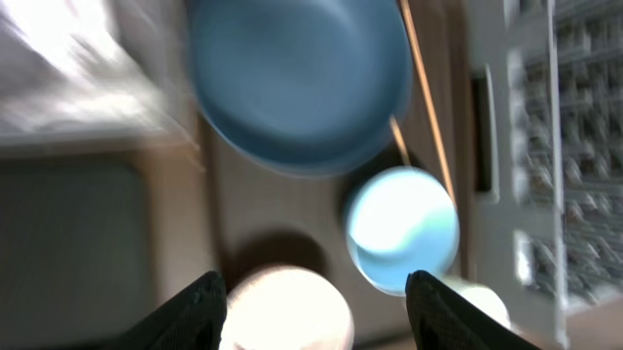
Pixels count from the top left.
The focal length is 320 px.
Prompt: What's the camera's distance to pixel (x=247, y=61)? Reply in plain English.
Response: In this image, the depth of pixel (x=247, y=61) is roughly 0.298 meters.

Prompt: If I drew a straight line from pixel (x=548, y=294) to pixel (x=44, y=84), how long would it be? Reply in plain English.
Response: As the crow flies, pixel (x=548, y=294) to pixel (x=44, y=84) is 0.505 meters.

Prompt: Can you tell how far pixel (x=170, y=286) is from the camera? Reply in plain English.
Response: The picture puts pixel (x=170, y=286) at a depth of 0.295 meters.

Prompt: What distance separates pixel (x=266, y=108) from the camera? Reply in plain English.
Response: From the viewpoint of this photo, pixel (x=266, y=108) is 0.309 meters away.

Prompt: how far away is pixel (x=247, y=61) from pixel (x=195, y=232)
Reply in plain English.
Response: The vector from pixel (x=195, y=232) to pixel (x=247, y=61) has a length of 0.169 meters.

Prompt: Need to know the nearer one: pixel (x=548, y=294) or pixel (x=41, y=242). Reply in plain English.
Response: Comparing how far pixel (x=548, y=294) and pixel (x=41, y=242) are from the camera, the nearer is pixel (x=41, y=242).

